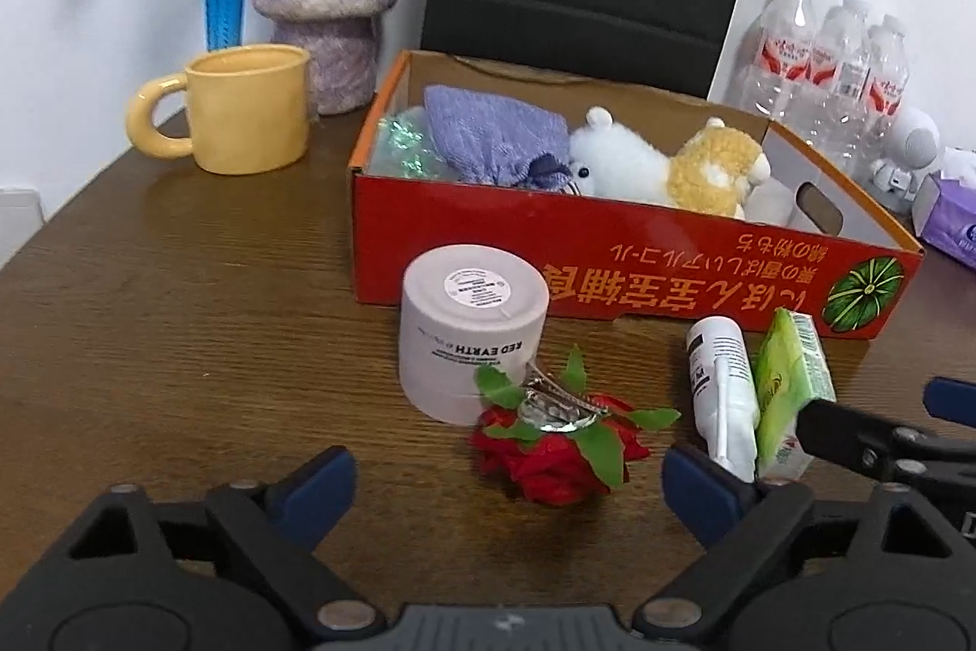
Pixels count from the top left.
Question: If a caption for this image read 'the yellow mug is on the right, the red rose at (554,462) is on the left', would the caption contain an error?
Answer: yes

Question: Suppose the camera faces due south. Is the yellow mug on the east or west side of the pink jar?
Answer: east

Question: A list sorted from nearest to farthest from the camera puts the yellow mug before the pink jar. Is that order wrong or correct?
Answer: wrong

